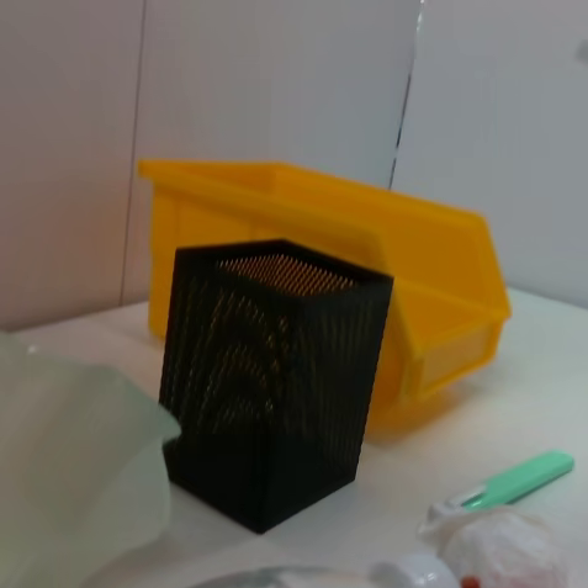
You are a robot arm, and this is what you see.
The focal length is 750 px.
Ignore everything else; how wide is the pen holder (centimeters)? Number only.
10
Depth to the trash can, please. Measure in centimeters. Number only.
52
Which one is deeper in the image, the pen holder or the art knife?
art knife
